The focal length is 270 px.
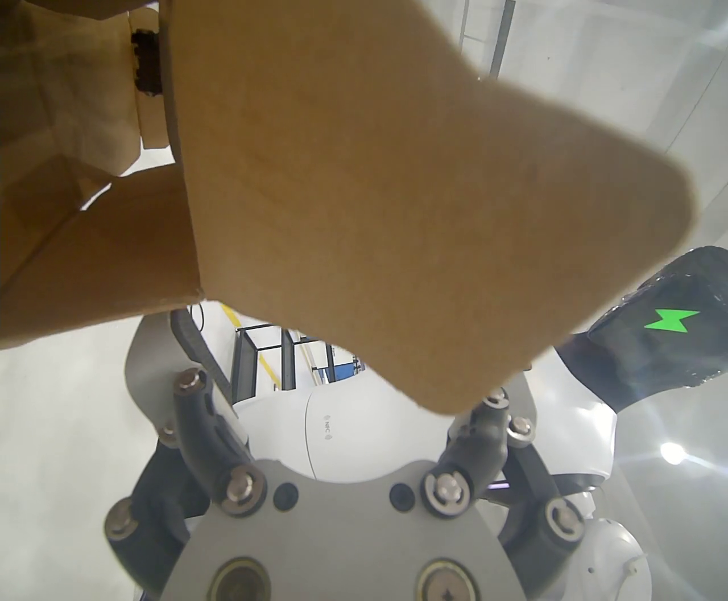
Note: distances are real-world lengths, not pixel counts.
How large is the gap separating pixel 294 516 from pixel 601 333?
0.527 metres

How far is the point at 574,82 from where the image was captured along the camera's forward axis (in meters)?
3.055

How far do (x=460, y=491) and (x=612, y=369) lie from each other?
19.50 inches

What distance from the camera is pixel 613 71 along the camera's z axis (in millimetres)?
2708

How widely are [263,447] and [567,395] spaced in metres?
0.464

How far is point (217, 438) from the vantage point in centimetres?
6.6

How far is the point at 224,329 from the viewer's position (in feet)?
6.805

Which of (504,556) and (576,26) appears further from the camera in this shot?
(576,26)

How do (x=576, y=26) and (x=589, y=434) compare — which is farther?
(x=576, y=26)

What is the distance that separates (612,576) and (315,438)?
0.396 metres

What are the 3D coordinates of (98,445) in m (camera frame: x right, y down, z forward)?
(-0.234, 0.131, 0.239)

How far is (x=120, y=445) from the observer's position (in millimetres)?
267

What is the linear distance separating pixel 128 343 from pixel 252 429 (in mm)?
273

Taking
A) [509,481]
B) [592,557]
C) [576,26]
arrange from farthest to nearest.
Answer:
1. [576,26]
2. [592,557]
3. [509,481]

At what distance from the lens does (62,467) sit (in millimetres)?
198

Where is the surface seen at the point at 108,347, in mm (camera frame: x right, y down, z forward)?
(-250, 44, 273)

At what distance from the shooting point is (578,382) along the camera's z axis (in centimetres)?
35.2

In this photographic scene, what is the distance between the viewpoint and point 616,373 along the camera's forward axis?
378mm

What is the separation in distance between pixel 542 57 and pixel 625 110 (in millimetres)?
1197

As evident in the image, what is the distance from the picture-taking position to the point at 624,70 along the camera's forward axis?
2622 millimetres

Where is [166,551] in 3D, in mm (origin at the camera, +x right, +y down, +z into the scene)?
(-40, 54, 55)

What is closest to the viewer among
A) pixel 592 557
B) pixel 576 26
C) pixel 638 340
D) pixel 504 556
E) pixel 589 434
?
pixel 504 556

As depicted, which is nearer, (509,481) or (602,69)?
(509,481)
